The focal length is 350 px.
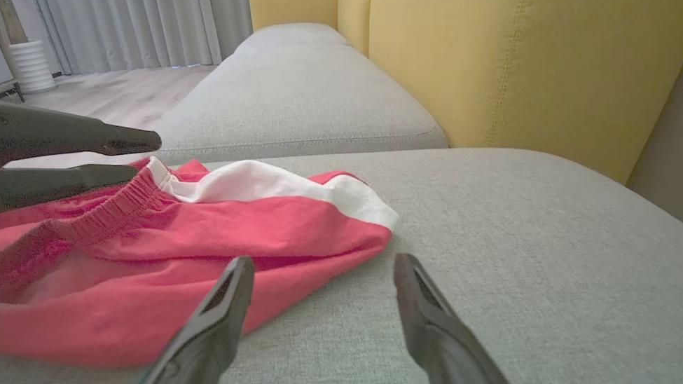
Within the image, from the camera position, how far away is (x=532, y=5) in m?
0.505

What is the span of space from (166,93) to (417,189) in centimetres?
255.1

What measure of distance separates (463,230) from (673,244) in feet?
0.537

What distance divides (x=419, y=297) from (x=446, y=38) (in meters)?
0.722

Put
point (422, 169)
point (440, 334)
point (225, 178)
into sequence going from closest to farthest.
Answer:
point (440, 334)
point (225, 178)
point (422, 169)

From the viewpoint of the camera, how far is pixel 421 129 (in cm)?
63.7

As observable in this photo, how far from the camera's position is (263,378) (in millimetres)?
158

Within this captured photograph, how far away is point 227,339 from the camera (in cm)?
7.4

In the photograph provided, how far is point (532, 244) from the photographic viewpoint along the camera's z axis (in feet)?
0.847

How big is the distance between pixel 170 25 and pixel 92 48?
788 mm

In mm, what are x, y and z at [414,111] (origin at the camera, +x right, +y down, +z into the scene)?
(137, -149, 689)

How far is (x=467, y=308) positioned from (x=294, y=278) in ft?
0.338

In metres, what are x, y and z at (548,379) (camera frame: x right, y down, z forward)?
(0.102, 0.092, 0.163)

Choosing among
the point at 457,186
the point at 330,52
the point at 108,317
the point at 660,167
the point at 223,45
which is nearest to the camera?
the point at 108,317

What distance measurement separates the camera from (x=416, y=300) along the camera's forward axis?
84 mm

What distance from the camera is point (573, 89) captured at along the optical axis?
0.545 meters

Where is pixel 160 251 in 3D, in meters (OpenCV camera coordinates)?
(-0.099, 0.032, 0.181)

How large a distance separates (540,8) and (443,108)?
0.231 meters

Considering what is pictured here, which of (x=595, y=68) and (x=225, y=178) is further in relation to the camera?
(x=595, y=68)

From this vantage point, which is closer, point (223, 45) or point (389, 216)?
point (389, 216)

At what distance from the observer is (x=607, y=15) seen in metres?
0.501

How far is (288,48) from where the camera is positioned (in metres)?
1.339

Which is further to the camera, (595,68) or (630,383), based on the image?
(595,68)
